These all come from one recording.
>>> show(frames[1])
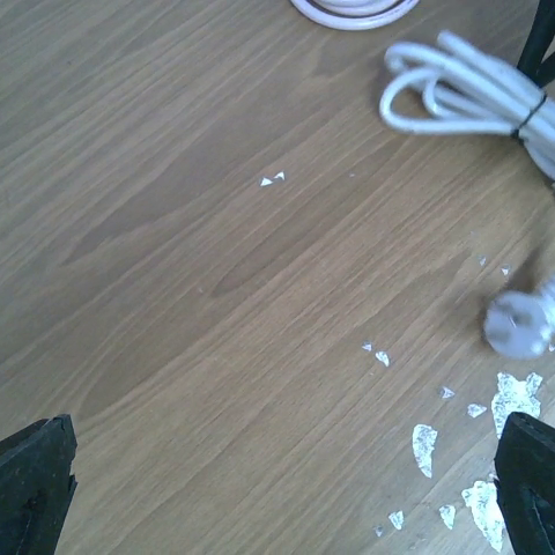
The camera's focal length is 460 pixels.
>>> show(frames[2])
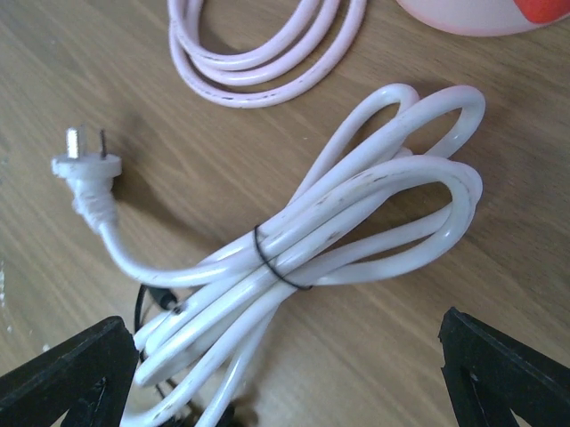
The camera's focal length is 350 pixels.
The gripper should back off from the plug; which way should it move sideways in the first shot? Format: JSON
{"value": "left"}
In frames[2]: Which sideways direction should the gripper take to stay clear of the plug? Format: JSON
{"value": "right"}
